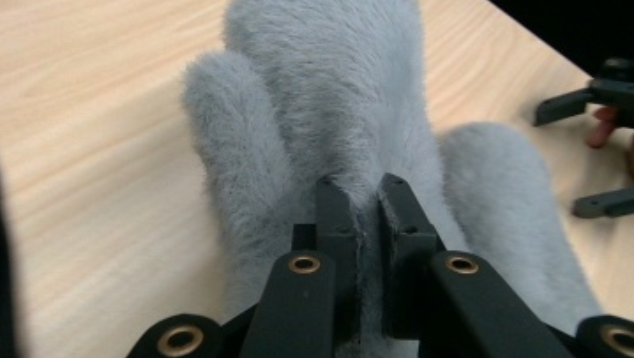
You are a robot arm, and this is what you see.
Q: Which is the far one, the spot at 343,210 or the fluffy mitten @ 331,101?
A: the fluffy mitten @ 331,101
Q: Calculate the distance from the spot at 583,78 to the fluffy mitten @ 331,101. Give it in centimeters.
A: 39.9 centimeters
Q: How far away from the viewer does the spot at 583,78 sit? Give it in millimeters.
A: 391 millimeters
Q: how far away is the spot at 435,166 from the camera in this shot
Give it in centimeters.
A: 14.5 centimeters
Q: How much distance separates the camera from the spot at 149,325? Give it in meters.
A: 0.168 meters
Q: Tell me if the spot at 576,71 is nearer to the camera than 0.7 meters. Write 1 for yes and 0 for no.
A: 1
